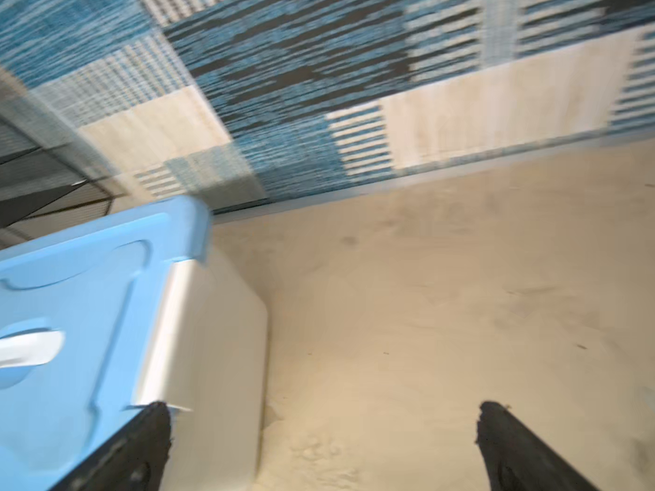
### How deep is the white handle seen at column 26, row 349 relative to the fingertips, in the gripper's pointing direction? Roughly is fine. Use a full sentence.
Ignoring sideways offset, the white handle seen at column 26, row 349 is ahead of the fingertips along the tool axis by 13 cm.

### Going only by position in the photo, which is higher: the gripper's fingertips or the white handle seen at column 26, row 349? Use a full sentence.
The white handle seen at column 26, row 349 is higher in the photo.

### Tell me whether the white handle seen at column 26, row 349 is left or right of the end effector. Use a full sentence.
Compared with the jaws, the white handle seen at column 26, row 349 is off to the left.

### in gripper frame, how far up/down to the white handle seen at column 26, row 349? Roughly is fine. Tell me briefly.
Move 10 cm down.

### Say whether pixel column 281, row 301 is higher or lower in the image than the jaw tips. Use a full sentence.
Pixel column 281, row 301 is higher in the image.

